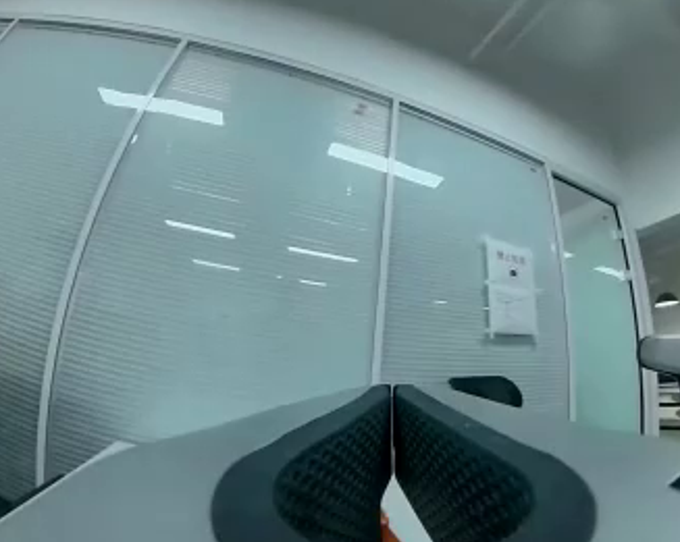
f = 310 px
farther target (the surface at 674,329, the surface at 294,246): surface at 674,329
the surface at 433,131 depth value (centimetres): 160
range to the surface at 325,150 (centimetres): 139
